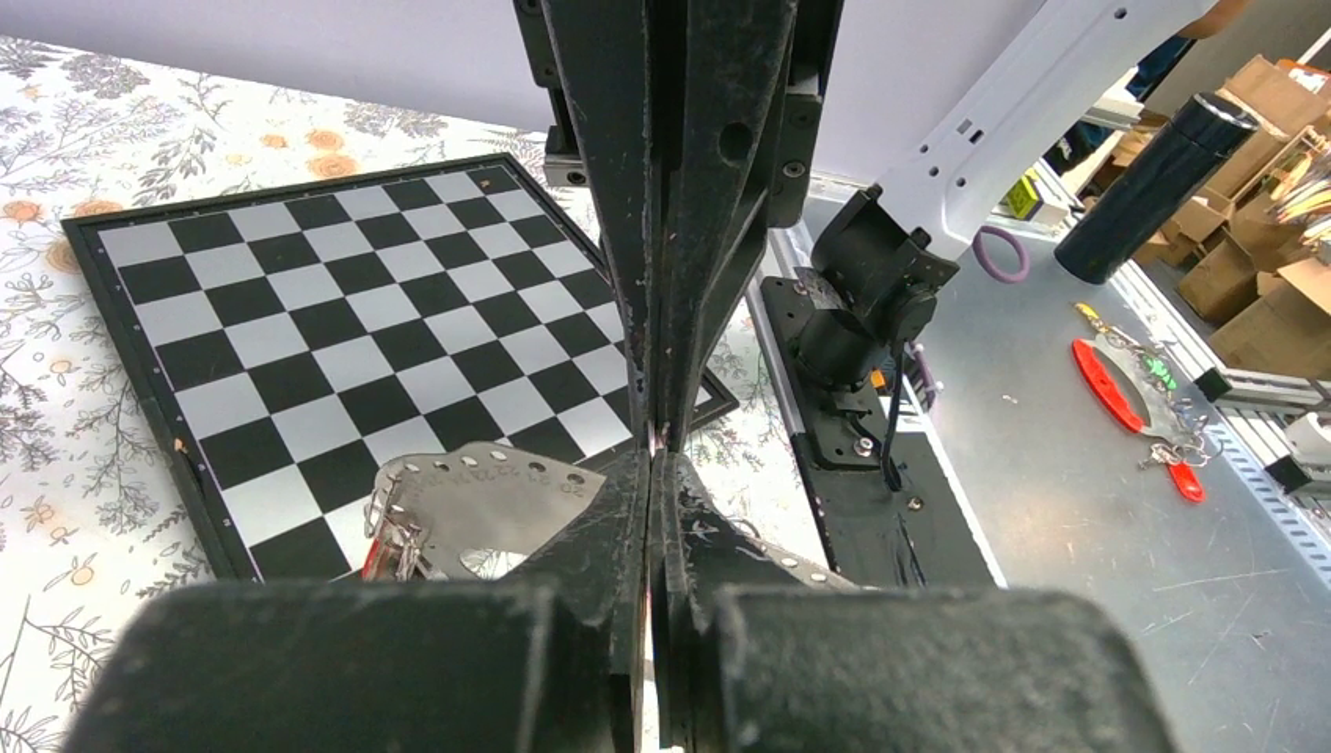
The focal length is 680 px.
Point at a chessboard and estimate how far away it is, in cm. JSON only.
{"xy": [363, 320], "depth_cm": 43.0}
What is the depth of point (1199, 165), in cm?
68.7
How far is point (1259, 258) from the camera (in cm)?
261.5
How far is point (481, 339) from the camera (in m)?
0.447
